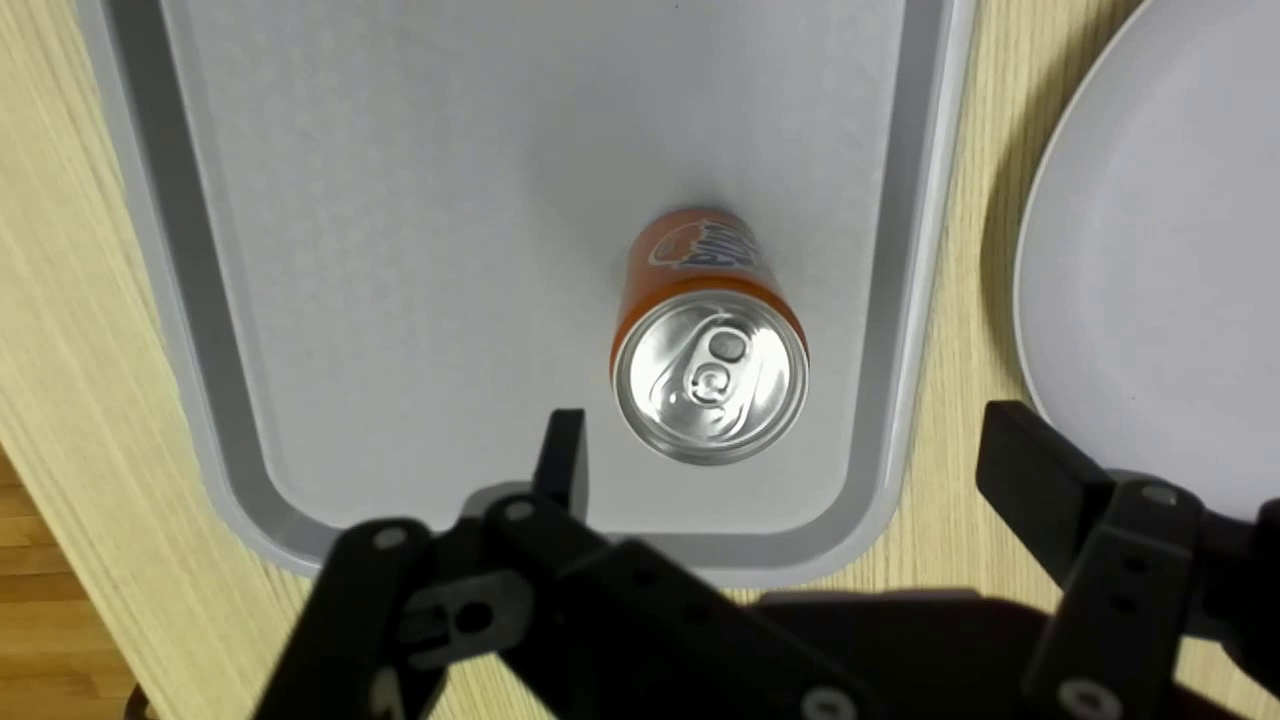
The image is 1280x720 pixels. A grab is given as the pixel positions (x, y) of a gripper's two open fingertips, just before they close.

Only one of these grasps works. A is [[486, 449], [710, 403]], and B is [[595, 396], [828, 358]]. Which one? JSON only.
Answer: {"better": "B", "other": "finger_hits_object"}

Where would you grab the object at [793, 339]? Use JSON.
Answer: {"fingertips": [[583, 354], [827, 321]]}

